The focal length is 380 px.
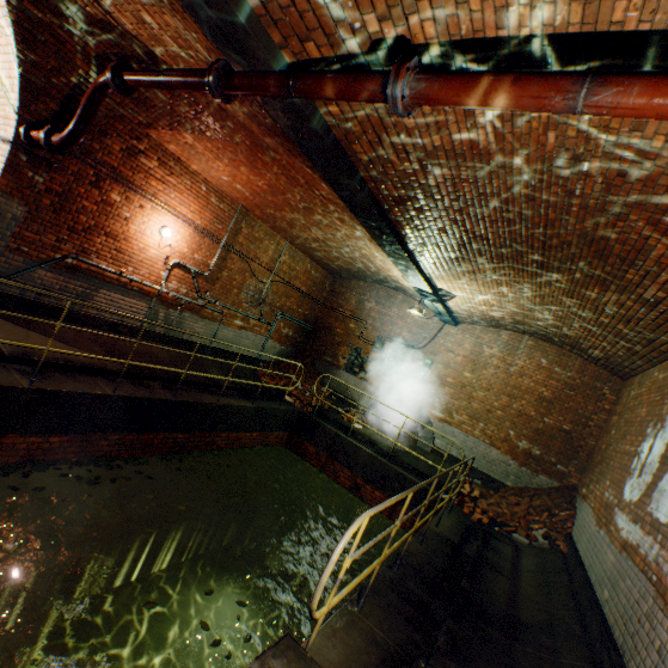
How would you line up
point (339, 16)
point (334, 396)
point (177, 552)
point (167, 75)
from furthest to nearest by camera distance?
point (334, 396), point (177, 552), point (167, 75), point (339, 16)

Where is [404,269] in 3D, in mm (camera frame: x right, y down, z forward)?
(1470, -1371, 8114)

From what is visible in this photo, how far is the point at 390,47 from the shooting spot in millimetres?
3027

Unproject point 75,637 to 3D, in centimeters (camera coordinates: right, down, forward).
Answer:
(-472, 552, 691)

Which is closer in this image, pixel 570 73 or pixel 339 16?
pixel 570 73

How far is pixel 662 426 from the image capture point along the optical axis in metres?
5.75

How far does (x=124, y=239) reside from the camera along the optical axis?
7594 mm

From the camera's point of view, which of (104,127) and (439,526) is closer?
(104,127)

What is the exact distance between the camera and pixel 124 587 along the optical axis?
799cm

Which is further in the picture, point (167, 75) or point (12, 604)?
point (12, 604)

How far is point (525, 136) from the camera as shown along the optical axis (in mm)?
3568

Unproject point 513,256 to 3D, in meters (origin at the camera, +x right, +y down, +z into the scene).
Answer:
(2.88, -1.26, 6.28)

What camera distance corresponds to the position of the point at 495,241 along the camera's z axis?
19.6 feet

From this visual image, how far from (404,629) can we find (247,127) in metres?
6.73

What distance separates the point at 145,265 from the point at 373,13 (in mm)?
7035

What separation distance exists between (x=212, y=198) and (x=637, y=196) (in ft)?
26.3

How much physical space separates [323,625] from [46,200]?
7.41m

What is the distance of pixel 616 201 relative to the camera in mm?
3912

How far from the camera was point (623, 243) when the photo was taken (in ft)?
14.9

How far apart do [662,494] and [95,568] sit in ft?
30.2

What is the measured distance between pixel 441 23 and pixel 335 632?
195 inches

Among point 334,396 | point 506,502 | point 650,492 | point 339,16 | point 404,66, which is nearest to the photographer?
point 404,66

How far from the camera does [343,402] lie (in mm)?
13286
